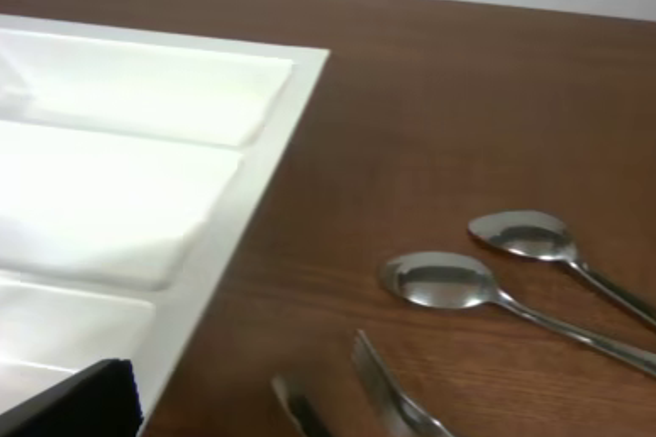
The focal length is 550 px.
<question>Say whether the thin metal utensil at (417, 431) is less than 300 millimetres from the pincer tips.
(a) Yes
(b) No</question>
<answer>a</answer>
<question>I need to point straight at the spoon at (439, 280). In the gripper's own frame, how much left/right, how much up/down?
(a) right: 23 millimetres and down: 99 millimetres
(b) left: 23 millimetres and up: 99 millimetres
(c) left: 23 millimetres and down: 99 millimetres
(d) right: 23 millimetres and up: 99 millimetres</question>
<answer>a</answer>
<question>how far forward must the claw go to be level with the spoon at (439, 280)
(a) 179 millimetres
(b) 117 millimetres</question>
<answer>a</answer>
